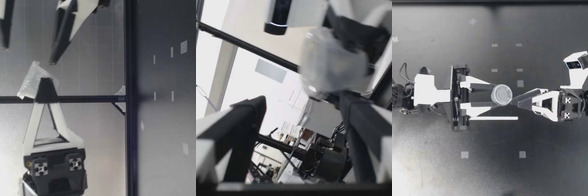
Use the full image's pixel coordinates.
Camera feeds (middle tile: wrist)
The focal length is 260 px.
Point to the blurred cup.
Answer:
[334,65]

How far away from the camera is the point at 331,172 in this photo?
0.794 meters

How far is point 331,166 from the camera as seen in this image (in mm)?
795

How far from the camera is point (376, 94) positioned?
2.837 ft

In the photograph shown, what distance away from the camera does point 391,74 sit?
818 millimetres

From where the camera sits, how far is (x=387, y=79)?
0.830m
